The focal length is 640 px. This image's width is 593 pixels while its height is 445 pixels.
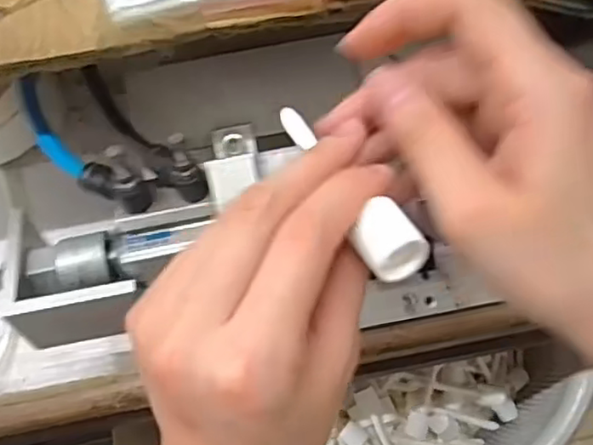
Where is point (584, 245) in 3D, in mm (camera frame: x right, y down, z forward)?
(86, 7, 186)

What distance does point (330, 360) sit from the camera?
199mm

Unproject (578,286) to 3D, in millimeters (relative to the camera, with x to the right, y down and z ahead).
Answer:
(86, 20, 189)

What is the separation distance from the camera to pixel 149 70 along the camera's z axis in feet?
1.221

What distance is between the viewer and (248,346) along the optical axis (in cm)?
16.8

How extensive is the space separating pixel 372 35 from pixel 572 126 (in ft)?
0.231

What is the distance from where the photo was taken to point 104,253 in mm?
309

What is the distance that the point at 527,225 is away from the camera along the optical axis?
0.612 feet

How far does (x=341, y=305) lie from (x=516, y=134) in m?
0.075

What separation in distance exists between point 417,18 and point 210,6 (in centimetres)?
9.1

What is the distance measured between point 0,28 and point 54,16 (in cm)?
2.3

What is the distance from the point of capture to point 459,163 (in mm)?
199

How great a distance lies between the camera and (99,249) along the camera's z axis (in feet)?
1.017

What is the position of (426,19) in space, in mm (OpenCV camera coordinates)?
(41, -63, 203)

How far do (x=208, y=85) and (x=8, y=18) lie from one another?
118mm

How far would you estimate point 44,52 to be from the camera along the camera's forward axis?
27.0 cm

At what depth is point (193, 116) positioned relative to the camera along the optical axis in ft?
1.156
